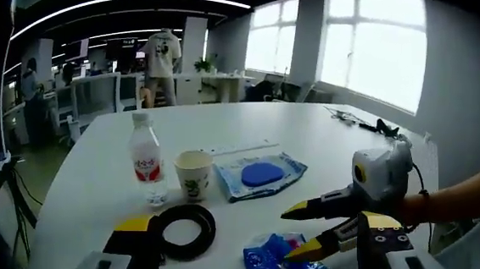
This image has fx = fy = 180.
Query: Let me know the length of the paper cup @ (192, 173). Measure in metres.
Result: Roughly 0.093 m.
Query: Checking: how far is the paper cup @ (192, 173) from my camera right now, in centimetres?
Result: Roughly 28.6 cm.
